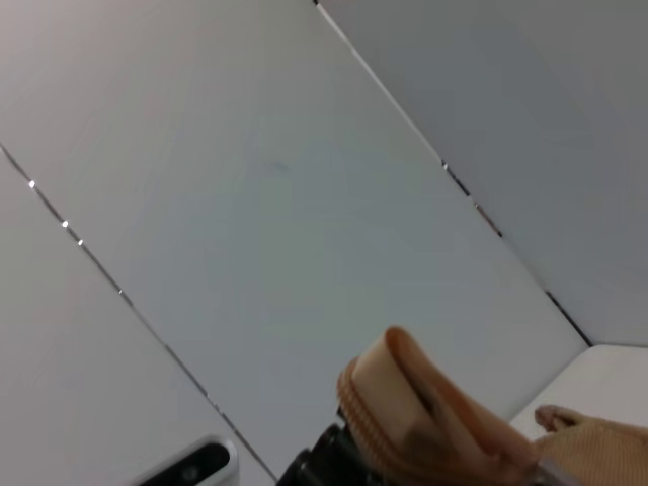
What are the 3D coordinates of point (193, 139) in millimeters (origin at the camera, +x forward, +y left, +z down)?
(747, 166, -128)

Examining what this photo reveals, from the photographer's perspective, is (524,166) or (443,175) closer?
(524,166)

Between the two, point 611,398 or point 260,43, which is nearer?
point 611,398

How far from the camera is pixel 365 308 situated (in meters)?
0.766

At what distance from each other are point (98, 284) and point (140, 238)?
2.74 inches

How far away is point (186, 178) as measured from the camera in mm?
741

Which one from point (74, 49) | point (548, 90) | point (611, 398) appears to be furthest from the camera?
point (74, 49)

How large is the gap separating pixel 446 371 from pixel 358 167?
281 mm

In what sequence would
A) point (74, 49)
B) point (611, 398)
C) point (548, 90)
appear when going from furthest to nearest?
point (74, 49) → point (611, 398) → point (548, 90)

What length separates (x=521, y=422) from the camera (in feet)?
2.436

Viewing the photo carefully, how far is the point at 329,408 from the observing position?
2.454ft

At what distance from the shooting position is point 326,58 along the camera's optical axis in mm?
786

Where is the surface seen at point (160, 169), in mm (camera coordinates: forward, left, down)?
(737, 204, -90)

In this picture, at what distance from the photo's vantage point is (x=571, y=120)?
22.81 inches

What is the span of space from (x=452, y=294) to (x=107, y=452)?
45.1 centimetres

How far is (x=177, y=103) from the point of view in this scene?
2.449 feet

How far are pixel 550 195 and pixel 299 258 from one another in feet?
0.983

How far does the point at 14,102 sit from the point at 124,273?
0.233 meters

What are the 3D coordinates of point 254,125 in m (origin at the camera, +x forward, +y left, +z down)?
(0.761, 0.095, -0.148)

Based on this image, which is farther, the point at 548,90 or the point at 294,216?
the point at 294,216

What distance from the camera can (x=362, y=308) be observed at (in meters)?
0.766

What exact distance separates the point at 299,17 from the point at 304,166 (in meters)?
0.191

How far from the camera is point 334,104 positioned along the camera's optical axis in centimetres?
78.2
